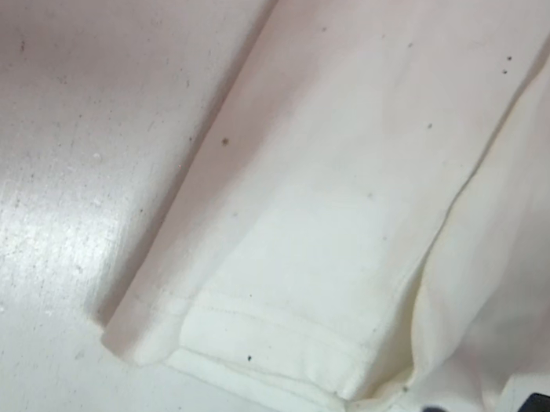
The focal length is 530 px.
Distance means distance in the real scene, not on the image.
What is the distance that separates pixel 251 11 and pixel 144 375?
11.9 cm

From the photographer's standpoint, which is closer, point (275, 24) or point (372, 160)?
point (275, 24)

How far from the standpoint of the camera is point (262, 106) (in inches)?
6.76

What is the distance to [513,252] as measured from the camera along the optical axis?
0.282 meters

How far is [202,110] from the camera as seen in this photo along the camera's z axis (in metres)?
0.160

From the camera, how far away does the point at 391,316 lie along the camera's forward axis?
24.7cm

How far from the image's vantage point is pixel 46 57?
127 millimetres

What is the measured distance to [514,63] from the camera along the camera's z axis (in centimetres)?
23.6

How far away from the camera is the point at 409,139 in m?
0.215

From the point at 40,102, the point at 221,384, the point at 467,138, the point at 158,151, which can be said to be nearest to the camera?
the point at 40,102

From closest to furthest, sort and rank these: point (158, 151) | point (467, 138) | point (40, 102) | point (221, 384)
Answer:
point (40, 102) < point (158, 151) < point (221, 384) < point (467, 138)

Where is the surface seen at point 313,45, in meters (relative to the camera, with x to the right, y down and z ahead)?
(0.011, -0.050, 0.175)

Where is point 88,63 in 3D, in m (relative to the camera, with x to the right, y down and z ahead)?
(-0.051, -0.036, 0.134)

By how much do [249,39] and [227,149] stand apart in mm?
33

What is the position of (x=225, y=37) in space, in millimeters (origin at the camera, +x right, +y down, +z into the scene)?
(-15, -48, 156)

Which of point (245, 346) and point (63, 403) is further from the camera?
point (245, 346)

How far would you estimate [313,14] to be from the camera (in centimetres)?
17.1

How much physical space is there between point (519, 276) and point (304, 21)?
18.2 cm

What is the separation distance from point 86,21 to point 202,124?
0.047 meters

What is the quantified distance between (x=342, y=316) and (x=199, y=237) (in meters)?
0.079

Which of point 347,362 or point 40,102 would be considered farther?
point 347,362

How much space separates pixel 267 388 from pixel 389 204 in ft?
0.270

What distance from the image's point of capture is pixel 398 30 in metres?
0.193
